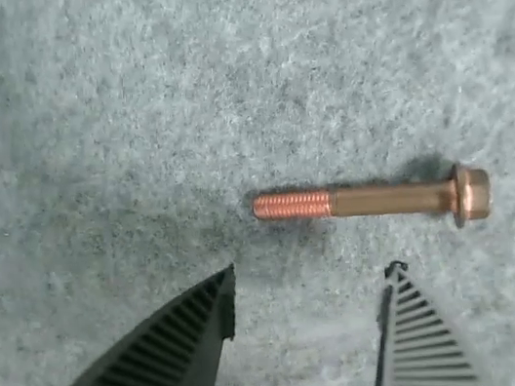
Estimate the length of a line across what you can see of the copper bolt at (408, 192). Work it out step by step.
Real size ~ 6.0 cm
Endpoints: (296, 190), (490, 195)
Apparent size = sqrt((490 - 296)**2 + (195 - 190)**2) = 194 px
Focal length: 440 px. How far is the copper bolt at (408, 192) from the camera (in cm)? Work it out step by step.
Distance = focal length * real size / apparent size = 440 * 6.0 / 194 = 13.6 cm
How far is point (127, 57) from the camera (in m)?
0.161
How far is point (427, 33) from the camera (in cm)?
13.6
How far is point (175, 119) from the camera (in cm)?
16.1
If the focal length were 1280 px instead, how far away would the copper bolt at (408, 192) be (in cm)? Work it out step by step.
Distance = focal length * real size / apparent size = 1280 * 6.0 / 194 = 39.6 cm
